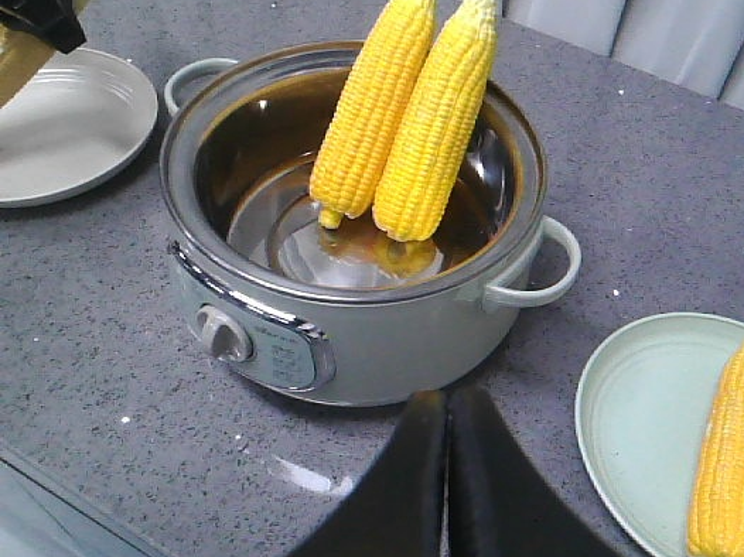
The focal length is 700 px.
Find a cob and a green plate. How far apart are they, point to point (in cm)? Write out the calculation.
Cob: at (354, 151), depth ≈ 46.6 cm
Green plate: at (648, 380), depth ≈ 50.0 cm
Offset across the image ≈ 25.8 cm
Depth offset = 50.0 - 46.6 = 3.4 cm
Total distance = sqrt(offset across the image^2 + depth offset^2) = sqrt(25.8^2 + 3.4^2) = 26.0 cm
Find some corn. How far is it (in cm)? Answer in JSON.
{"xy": [743, 465], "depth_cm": 42.0}
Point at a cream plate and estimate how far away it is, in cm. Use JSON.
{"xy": [82, 116], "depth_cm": 61.5}
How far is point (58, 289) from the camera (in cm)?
51.1
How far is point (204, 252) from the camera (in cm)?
37.8
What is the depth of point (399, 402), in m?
0.457
